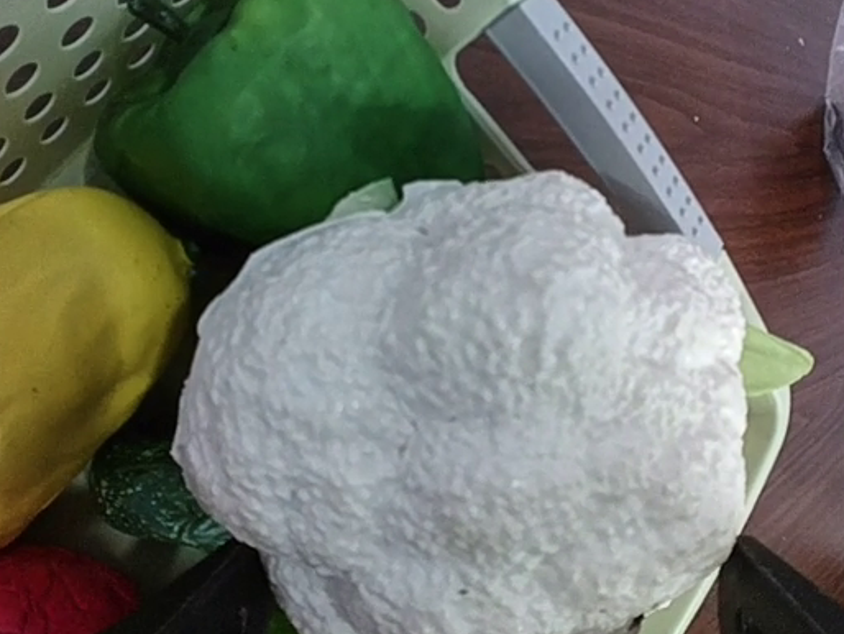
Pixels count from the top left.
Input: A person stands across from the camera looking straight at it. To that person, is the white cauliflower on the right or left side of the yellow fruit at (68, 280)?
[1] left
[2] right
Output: [1] left
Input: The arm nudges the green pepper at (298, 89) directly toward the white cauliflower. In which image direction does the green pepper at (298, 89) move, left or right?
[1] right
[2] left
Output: [1] right
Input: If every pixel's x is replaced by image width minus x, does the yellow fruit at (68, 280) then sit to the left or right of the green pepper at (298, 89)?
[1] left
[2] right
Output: [2] right
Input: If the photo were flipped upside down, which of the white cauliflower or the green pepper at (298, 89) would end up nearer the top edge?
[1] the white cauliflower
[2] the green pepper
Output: [1] the white cauliflower
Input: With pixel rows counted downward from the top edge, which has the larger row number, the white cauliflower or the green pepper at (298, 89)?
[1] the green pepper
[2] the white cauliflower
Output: [2] the white cauliflower
